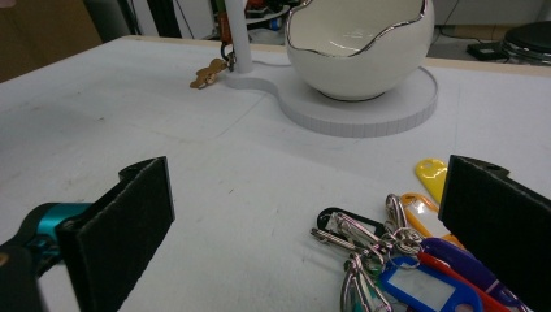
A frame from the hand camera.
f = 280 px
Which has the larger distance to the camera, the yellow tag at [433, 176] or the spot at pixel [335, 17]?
spot at pixel [335, 17]
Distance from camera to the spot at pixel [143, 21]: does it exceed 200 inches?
No.
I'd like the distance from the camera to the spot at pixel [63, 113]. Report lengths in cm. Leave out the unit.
36.2
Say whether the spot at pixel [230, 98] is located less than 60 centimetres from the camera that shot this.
Yes.
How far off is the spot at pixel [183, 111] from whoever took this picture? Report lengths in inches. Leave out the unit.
13.0
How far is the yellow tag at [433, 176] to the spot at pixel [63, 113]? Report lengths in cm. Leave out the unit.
42.6
